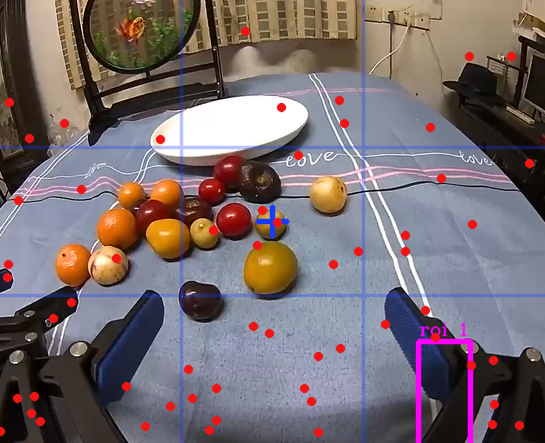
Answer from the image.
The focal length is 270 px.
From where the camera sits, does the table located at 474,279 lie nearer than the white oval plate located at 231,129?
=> Yes
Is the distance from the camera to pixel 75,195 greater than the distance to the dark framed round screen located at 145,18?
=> No
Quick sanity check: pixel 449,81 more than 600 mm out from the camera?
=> Yes
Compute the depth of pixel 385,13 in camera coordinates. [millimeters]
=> About 859 mm
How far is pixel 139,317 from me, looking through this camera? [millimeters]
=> About 85 mm
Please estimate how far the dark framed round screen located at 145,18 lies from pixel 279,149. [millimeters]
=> About 463 mm
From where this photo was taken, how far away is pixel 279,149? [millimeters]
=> About 372 mm
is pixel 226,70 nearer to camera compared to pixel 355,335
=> No
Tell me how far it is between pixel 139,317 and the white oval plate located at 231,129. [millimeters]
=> About 406 mm
